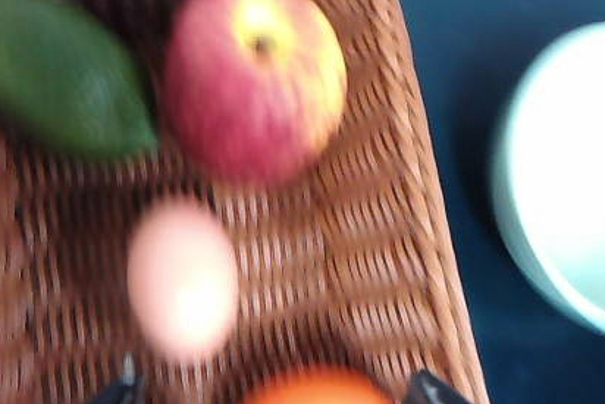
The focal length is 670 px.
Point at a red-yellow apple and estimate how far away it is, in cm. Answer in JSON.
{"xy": [254, 60], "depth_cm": 23.2}
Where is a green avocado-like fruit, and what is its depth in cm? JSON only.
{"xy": [25, 49], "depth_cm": 23.0}
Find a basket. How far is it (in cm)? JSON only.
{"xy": [3, 234], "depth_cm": 26.3}
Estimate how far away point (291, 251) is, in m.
0.300
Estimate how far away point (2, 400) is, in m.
0.244
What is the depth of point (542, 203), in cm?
34.1
